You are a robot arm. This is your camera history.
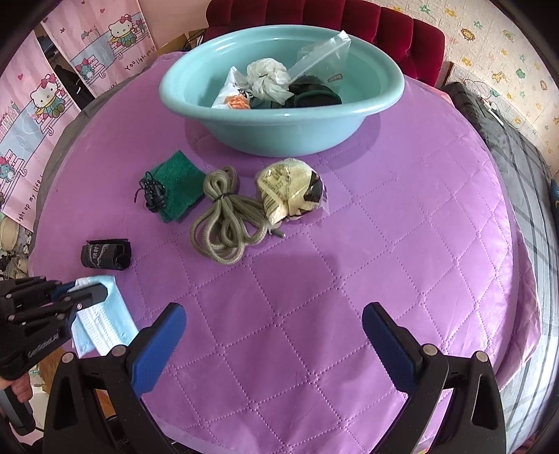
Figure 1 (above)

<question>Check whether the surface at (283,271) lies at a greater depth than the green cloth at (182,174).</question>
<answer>no</answer>
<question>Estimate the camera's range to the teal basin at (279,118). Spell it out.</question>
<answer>twelve centimetres</answer>
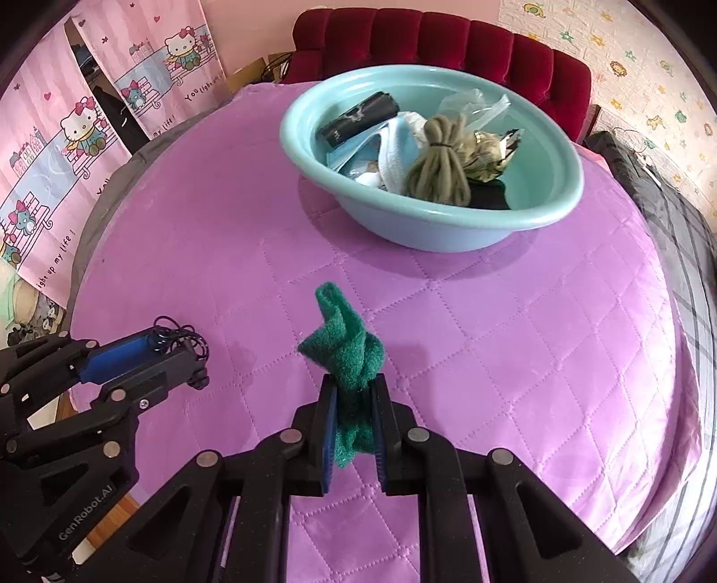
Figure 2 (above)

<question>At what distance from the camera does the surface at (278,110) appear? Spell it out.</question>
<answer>thirty-five centimetres</answer>
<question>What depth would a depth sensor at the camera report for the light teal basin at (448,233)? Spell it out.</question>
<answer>eighteen centimetres</answer>
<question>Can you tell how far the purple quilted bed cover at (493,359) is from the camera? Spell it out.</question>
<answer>nineteen centimetres</answer>
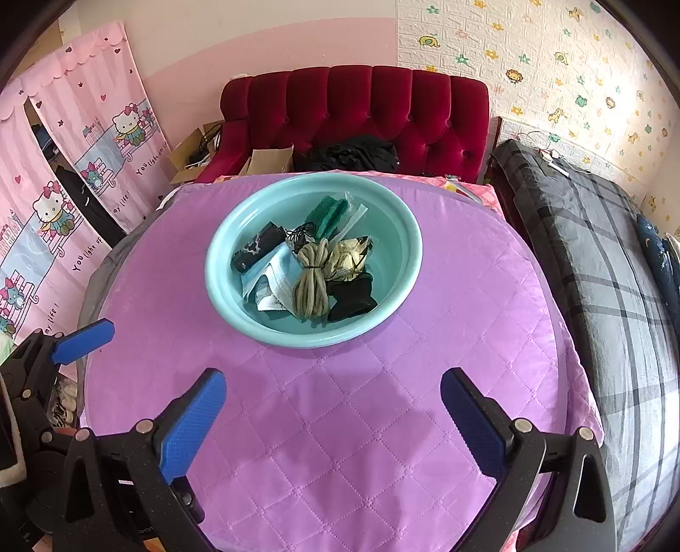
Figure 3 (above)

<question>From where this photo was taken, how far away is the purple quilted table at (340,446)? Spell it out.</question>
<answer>twenty-seven centimetres</answer>
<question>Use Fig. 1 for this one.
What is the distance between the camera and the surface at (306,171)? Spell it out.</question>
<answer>seventeen centimetres</answer>
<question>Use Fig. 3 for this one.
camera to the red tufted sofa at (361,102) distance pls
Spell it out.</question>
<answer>eighty-eight centimetres</answer>
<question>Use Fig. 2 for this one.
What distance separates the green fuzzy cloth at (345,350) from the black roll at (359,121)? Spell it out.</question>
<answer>twenty-two centimetres</answer>
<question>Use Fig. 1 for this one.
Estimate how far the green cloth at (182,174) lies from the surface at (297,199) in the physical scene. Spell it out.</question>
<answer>fourteen centimetres</answer>
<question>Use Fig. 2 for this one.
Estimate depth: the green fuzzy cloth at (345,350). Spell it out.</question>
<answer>eleven centimetres</answer>
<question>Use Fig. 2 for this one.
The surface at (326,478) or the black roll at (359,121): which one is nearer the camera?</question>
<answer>the surface at (326,478)</answer>
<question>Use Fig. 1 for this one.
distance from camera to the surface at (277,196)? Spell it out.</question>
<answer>seventeen centimetres</answer>
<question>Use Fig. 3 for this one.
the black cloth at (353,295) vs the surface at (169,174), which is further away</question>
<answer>the surface at (169,174)</answer>
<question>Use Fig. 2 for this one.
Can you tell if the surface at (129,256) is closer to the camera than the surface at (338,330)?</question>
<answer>no</answer>
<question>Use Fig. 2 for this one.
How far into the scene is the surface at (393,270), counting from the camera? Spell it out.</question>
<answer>twenty-three centimetres</answer>
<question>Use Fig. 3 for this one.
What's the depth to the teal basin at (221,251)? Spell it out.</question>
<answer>thirty-three centimetres</answer>
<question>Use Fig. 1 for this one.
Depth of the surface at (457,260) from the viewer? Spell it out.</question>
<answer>seventeen centimetres</answer>
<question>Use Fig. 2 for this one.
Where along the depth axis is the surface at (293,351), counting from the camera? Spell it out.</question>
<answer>twenty-one centimetres</answer>
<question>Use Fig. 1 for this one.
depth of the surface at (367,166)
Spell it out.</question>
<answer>twenty-one centimetres</answer>
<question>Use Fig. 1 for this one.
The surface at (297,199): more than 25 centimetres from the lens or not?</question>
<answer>no</answer>
